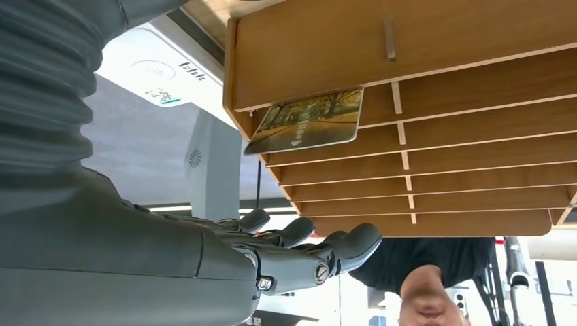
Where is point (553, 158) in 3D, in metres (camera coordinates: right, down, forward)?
(0.154, -0.005, 0.168)

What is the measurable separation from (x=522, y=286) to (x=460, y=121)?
6.206 feet

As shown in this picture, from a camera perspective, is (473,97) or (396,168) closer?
(473,97)

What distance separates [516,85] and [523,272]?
1905 mm

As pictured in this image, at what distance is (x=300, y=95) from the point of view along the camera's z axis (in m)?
0.166

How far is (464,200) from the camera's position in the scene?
0.223m

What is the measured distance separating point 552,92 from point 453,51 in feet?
0.169

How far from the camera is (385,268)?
86.5 cm

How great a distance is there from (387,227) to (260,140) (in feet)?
0.564

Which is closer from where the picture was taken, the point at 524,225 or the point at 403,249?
the point at 524,225

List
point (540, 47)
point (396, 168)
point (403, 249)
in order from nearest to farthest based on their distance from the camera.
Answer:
point (540, 47) → point (396, 168) → point (403, 249)

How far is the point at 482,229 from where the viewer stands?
9.29 inches

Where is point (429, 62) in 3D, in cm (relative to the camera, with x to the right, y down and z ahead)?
(6.8, -5.0, 14.0)

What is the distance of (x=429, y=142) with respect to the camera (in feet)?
0.581

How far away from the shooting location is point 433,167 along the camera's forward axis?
19.4 cm

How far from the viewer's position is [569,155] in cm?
16.6

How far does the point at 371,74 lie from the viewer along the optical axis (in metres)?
0.151

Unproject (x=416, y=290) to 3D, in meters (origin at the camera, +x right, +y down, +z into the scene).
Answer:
(0.348, 0.333, 0.786)

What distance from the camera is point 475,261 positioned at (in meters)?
0.864

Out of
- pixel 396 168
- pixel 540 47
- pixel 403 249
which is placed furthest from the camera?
pixel 403 249

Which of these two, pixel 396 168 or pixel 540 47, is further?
pixel 396 168

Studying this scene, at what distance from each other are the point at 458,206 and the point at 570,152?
0.249 ft

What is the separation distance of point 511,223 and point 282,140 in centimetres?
20.8
